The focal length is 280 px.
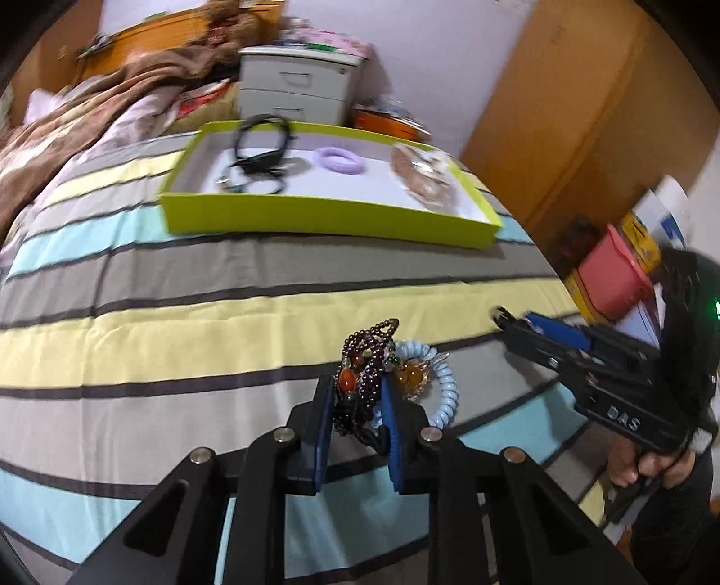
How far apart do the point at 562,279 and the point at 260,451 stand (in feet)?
3.29

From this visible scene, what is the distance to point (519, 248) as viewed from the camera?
0.27 m

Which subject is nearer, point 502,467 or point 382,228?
point 502,467

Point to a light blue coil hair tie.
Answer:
(446, 383)

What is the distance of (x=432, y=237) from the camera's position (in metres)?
0.21

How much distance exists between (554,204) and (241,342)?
0.82m

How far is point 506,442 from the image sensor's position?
0.457 feet

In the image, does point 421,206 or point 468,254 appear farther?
point 421,206

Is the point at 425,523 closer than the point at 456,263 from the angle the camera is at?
Yes

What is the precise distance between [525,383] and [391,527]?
0.14 m

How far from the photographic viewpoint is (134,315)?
122 millimetres

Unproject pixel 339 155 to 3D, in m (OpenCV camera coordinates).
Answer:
(-0.017, -0.171, 0.271)

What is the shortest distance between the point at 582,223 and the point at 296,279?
0.84 meters

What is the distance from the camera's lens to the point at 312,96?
718mm

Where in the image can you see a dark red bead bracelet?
(367, 356)

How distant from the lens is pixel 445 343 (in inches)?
6.66

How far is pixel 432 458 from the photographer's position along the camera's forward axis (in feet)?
0.23

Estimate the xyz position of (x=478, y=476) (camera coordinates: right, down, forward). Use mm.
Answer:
(35, 47, 62)

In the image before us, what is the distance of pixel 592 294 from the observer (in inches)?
23.74
